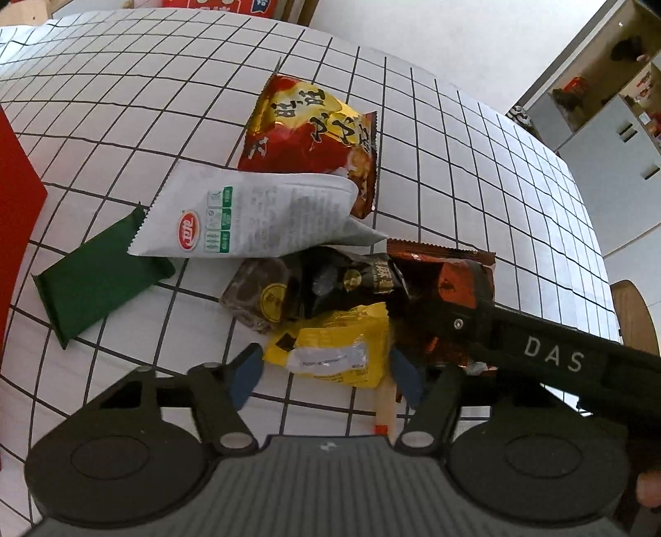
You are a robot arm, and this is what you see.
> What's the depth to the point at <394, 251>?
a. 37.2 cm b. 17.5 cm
b
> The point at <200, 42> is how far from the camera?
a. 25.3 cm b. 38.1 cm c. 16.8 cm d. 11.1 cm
a
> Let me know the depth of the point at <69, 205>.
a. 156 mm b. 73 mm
a
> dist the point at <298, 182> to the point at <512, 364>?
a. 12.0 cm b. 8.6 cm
a
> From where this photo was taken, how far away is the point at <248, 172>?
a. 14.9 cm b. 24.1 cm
a
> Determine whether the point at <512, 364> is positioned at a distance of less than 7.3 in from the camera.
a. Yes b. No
a
